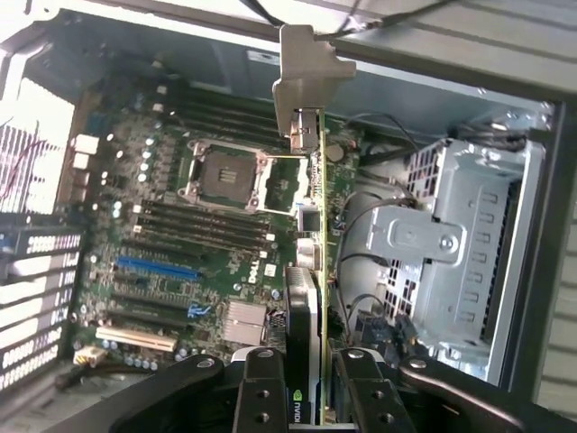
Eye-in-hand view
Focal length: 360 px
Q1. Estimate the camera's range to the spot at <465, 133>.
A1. Estimated at 13.3 inches.

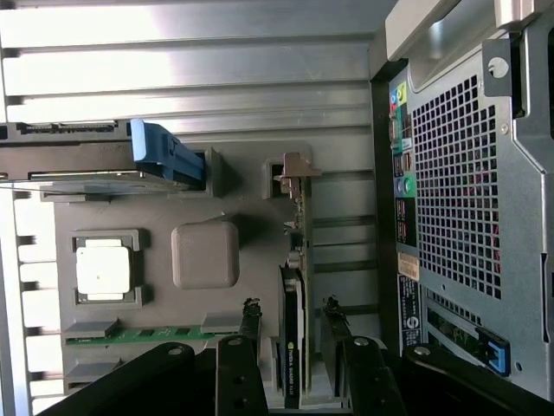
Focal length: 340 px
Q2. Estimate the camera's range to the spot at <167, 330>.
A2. Estimated at 11.2 inches.

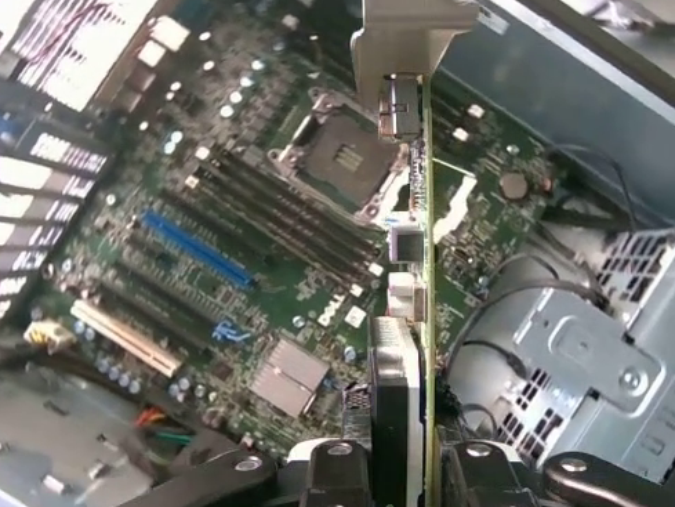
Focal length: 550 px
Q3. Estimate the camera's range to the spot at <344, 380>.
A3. Estimated at 15.9 inches.

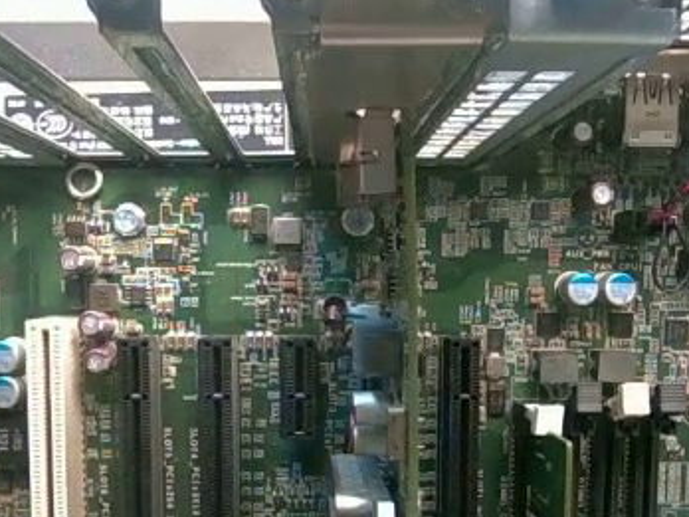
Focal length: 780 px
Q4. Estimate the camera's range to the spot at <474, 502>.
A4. Estimated at 7.7 inches.

